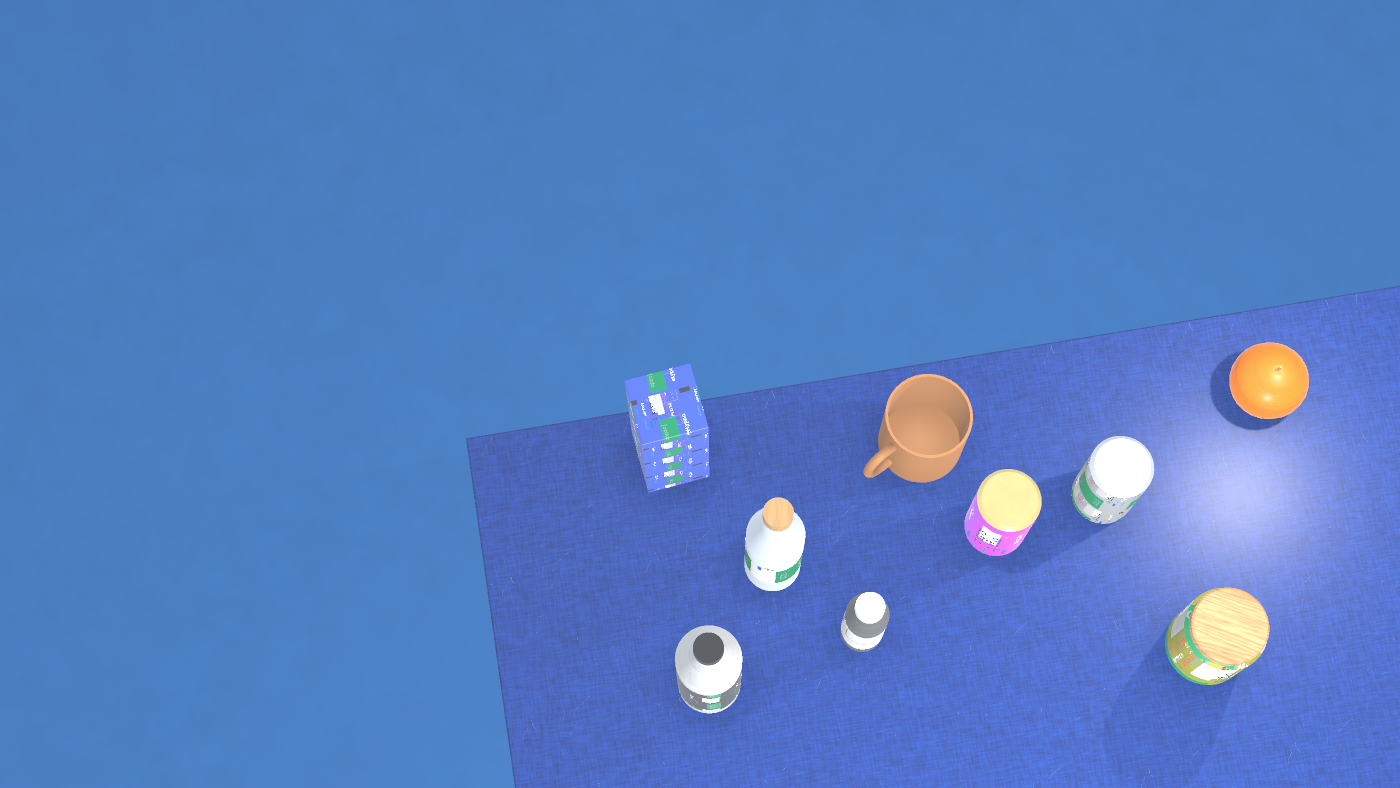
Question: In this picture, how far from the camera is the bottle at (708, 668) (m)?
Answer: 2.0 meters

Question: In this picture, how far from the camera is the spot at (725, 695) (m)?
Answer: 2.1 meters

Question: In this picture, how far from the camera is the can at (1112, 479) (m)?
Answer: 2.1 meters

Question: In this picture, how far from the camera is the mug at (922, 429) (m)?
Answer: 2.2 meters

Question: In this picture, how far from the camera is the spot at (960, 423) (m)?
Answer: 2.2 meters

